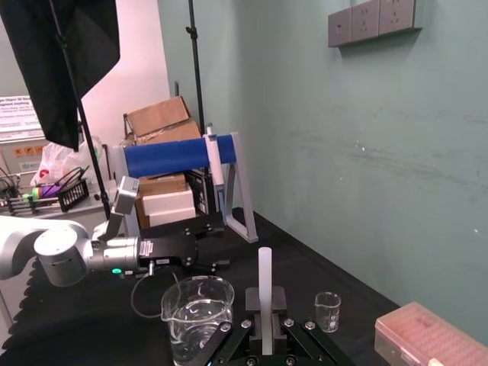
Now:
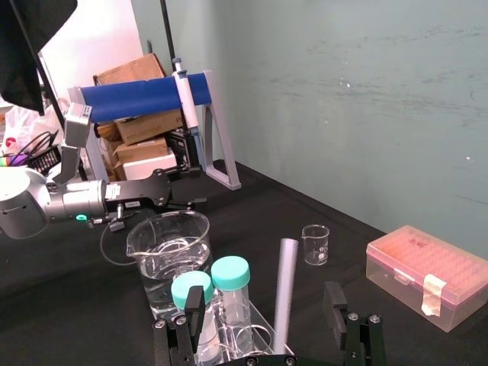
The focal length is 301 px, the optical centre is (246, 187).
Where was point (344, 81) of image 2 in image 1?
[359, 145]
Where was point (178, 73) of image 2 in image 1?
[209, 136]
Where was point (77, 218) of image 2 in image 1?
[113, 271]
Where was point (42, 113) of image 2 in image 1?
[76, 150]
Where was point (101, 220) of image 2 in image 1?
[131, 272]
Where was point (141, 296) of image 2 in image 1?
[165, 350]
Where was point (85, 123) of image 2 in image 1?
[134, 195]
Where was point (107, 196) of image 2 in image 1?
[141, 253]
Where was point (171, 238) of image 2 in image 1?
[198, 299]
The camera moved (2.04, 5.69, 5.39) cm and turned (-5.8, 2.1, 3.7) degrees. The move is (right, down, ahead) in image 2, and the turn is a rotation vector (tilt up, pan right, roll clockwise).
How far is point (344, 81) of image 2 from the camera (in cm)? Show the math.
Match in image 1: (359, 145)
Lens distortion: small
With the camera's turn undone = (359, 145) rotated by (5.8, -2.1, -3.7) degrees = (345, 107)
Parallax in y = 107 − 81 = 26 px
Pixels from centre = 107 − 187 = -80 px
Depth = (focal length × move down − pixels from centre × move ahead) ÷ parallax = (301 × 5.69 − (-80) × 5.39) ÷ 26 = (1712.69 − (-431.2)) ÷ 26 = 2143.89 ÷ 26 = 82.5 cm
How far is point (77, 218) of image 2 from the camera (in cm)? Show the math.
Match in image 1: (113, 271)
Lens distortion: small
With the camera's turn undone = (113, 271) rotated by (5.8, -2.1, -3.7) degrees = (108, 249)
Parallax in x = 108 − 77 = 31 px
Pixels from centre = 108 − 246 = -138 px
Depth = (focal length × move right − pixels from centre × move ahead) ÷ parallax = (301 × 2.04 − (-138) × 5.39) ÷ 31 = (614.04 − (-743.82)) ÷ 31 = 1357.86 ÷ 31 = 43.8 cm
